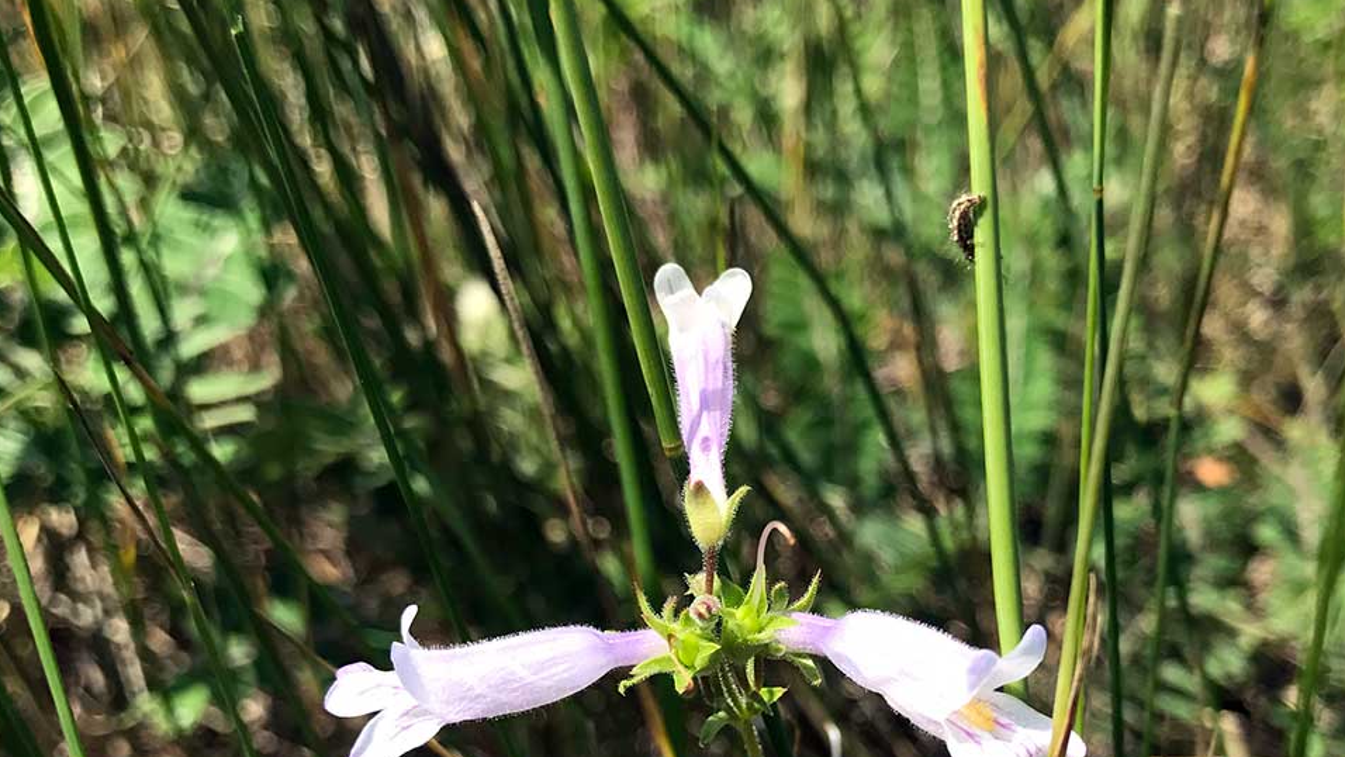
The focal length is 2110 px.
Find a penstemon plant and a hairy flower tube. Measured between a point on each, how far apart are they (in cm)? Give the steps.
Penstemon plant: pixel (719, 619), depth ≈ 15.3 cm
Hairy flower tube: pixel (474, 681), depth ≈ 15.9 cm
Gap in the image plane ≈ 1.9 cm
Depth gap = 15.9 - 15.3 = 0.6 cm
Distance = √(gap in the image plane² + depth gap²) = √(1.9² + 0.6²) = 2.0 cm
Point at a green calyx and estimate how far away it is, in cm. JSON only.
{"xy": [723, 635], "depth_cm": 15.3}
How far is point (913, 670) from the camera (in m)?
0.152
